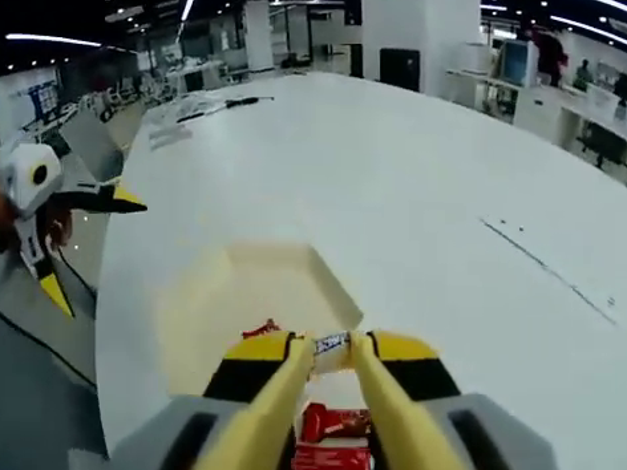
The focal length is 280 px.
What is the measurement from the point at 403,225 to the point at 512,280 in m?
0.18

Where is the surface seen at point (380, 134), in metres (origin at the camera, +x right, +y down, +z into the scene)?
(0.172, -0.259, 0.676)

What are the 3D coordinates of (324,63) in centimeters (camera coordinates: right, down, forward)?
(20.5, -389.6, 549.5)

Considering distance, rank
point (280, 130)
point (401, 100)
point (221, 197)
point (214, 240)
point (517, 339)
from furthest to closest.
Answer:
point (401, 100), point (280, 130), point (221, 197), point (214, 240), point (517, 339)

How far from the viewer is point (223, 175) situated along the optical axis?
0.55m

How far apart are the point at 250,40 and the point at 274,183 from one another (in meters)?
6.45

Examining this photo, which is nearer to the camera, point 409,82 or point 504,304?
point 504,304

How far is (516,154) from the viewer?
1.847 ft

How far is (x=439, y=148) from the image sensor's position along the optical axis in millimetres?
598

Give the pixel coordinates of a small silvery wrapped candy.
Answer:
[331, 344]

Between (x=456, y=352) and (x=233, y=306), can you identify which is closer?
(x=456, y=352)

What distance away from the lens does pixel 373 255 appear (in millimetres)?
353

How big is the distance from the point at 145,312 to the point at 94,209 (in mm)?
143

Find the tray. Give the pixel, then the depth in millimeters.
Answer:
[213,295], 314 millimeters

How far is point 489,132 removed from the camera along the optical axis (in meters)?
0.69

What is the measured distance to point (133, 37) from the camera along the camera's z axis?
4.21 meters

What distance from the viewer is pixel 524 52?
4.311 feet

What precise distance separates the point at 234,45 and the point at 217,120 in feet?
19.93

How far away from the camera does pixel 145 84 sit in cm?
455.6
